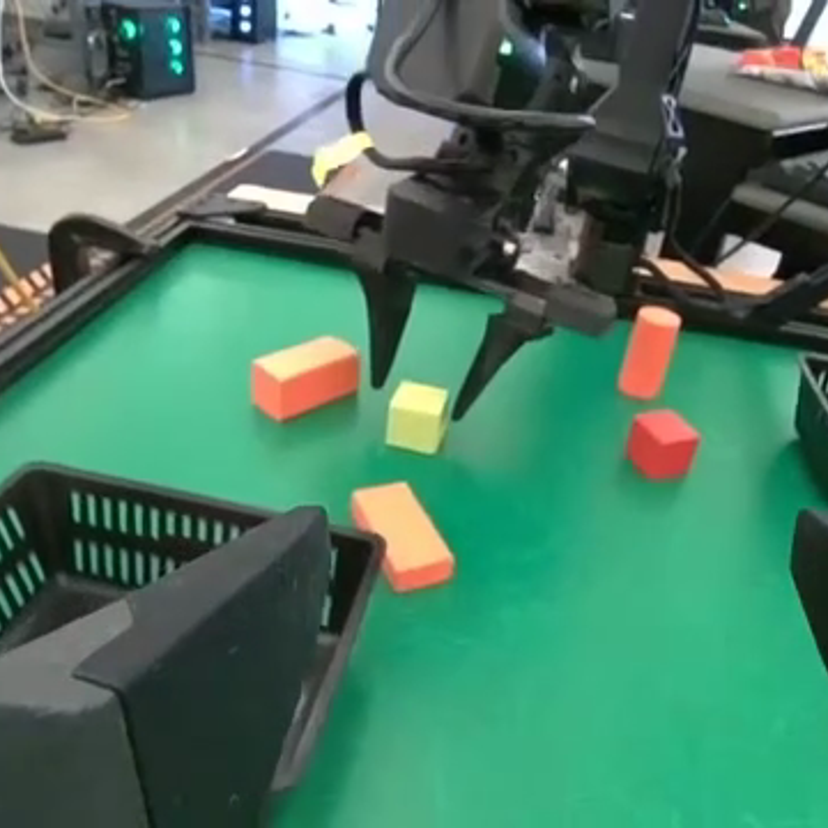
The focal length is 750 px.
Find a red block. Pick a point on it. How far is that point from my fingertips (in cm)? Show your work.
Where the fingertips would meet: at (560, 551), depth ≈ 11.0 cm
Red block: at (661, 435), depth ≈ 44.5 cm
Ahead = object depth − fingertip depth = 44.5 − 11.0 = 33.5 cm
Right of the fingertips ≈ 9.1 cm
Down from the fingertips ≈ -1.0 cm
Straight-line distance = √(ahead² + right² + down²) = √(33.5² + 9.1² + (-1.0)²) = 34.7 cm
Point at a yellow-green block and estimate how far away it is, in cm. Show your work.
Location: (422, 401)
Edge pixels: (412, 448), (422, 385)
Span in pixels = √((422 − 412)² + (448 − 385)²) = 64 px
Actual span ≈ 3.8 cm
Distance = focal length × actual span ÷ span in pixels = 750 × 3.8 ÷ 64 = 44.5 cm
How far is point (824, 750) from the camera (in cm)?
31.3
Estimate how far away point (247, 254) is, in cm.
64.2
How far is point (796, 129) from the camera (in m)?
0.85
